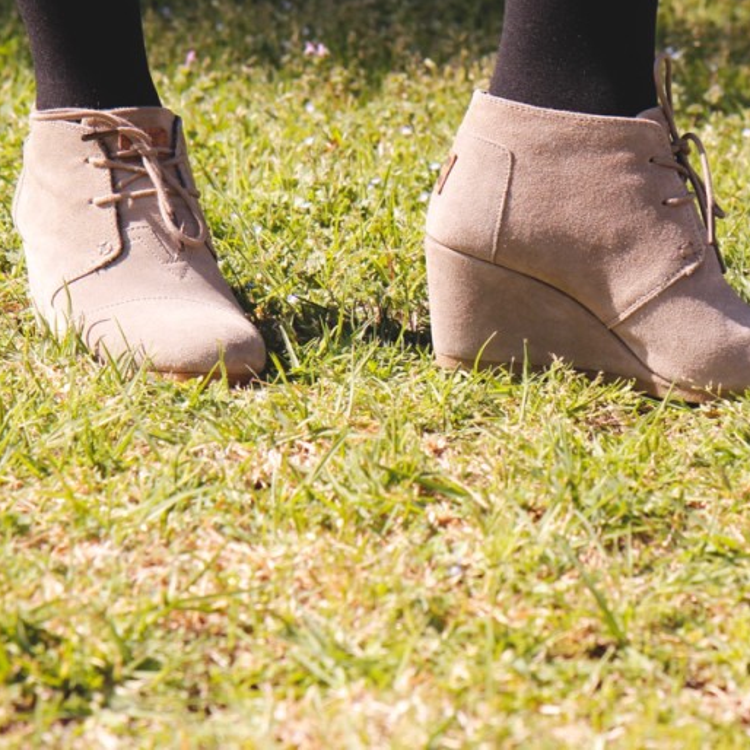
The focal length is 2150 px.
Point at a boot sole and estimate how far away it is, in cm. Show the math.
Location: (524, 326)
Endpoints: (428, 288), (712, 397)
Size in the image = √((712 − 428)² + (397 − 288)²) = 304 px
True size ≈ 16.4 cm
Distance from the camera = focal length × true size / size in the image = 2150 × 16.4 / 304 = 116.0 cm
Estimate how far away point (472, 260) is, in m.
1.136
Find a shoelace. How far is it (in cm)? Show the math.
Location: (685, 164)
Endpoints: (657, 64), (725, 270)
Size in the image = √((725 − 657)² + (270 − 64)²) = 217 px
True size ≈ 11.7 cm
Distance from the camera = focal length × true size / size in the image = 2150 × 11.7 / 217 = 115.9 cm
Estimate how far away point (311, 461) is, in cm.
108.5
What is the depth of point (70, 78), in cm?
118.0
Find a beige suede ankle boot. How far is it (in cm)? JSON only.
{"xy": [600, 260], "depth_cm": 113.4}
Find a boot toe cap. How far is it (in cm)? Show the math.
Location: (178, 337)
Endpoints: (86, 326), (266, 350)
Size in the image = √((266 − 86)² + (350 − 326)²) = 182 px
True size ≈ 9.6 cm
Distance from the camera = focal length × true size / size in the image = 2150 × 9.6 / 182 = 113.4 cm
